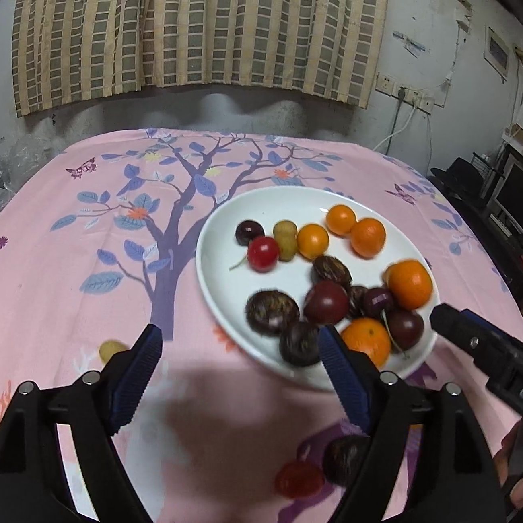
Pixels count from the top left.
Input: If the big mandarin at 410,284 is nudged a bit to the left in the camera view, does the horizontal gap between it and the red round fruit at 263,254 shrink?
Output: yes
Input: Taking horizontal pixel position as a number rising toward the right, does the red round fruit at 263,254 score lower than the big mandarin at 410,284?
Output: yes
